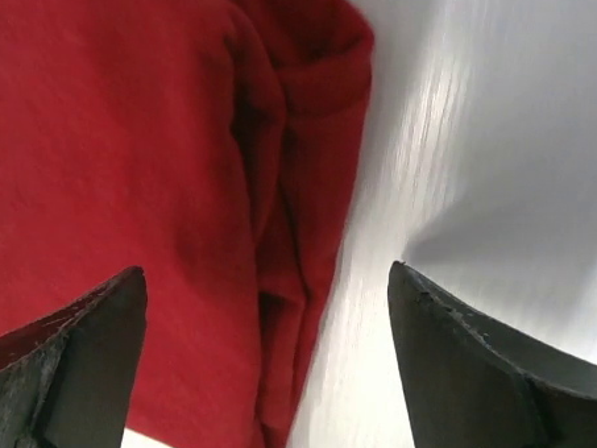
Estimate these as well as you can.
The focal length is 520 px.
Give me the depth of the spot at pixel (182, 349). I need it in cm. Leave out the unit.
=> 19.4
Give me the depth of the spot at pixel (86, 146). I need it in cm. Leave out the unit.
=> 15.9
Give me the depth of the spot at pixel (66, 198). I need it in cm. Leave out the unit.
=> 17.8
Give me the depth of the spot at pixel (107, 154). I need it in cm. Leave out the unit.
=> 15.6
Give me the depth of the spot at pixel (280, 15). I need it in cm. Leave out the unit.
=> 12.9
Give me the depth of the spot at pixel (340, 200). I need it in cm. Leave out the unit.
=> 14.9
